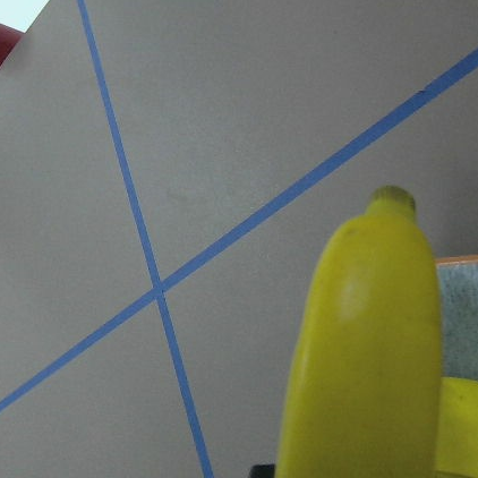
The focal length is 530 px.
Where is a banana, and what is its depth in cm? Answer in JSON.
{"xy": [361, 403], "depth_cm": 11.0}
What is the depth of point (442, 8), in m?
0.33
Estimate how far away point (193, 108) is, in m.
0.45
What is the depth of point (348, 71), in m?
0.36
